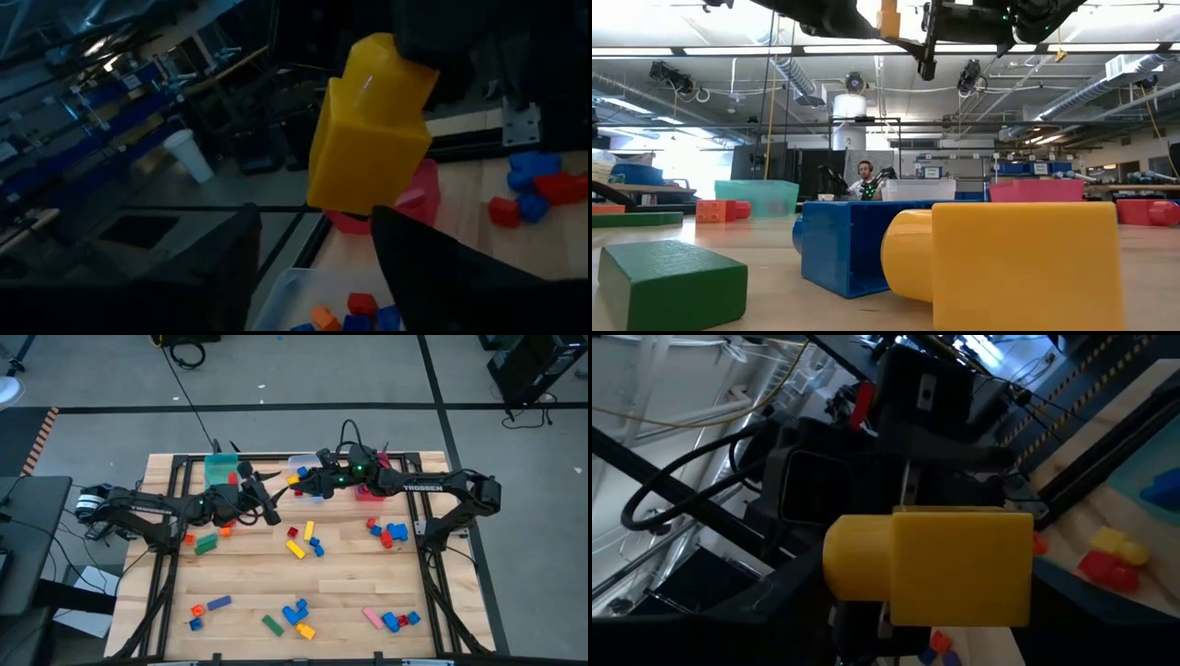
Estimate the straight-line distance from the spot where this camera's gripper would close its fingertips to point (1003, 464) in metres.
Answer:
0.048

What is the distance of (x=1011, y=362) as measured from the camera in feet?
12.025

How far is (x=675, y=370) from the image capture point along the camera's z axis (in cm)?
320.9

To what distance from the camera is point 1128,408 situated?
0.542 meters

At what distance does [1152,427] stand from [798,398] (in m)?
4.810

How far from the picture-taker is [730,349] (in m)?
3.749

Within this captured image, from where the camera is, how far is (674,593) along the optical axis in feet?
7.747

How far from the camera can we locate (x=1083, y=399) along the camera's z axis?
227.9 centimetres

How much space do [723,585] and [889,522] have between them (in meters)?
2.854

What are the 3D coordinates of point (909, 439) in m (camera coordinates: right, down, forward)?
(0.011, -0.032, 0.155)

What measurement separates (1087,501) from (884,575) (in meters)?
0.522

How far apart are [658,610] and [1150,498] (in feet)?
9.731

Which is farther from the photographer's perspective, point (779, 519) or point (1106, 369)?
point (1106, 369)

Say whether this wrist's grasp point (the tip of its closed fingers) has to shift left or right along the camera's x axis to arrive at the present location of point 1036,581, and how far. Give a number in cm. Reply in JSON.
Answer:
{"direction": "right", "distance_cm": 2.8}

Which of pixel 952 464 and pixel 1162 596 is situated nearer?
pixel 952 464

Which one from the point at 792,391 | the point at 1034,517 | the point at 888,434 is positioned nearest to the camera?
the point at 888,434

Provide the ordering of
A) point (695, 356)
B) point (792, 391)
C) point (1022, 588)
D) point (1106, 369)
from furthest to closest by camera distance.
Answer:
point (792, 391), point (695, 356), point (1106, 369), point (1022, 588)

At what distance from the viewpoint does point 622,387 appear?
2.879 m

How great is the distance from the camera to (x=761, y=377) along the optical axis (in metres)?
4.354

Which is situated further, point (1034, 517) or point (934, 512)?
point (1034, 517)

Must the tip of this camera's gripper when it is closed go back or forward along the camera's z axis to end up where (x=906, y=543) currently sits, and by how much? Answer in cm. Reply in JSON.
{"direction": "back", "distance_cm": 2.7}

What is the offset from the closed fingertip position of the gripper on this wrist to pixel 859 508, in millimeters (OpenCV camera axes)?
(-29, -14, 71)

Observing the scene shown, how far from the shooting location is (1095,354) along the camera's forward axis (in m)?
2.574

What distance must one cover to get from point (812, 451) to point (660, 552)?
4.978 metres

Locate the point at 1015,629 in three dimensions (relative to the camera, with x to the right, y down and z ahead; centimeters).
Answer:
(3.8, 3.8, 8.9)

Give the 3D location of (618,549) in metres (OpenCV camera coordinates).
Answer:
(-3.357, 0.582, 3.663)

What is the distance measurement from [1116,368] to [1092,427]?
2188mm
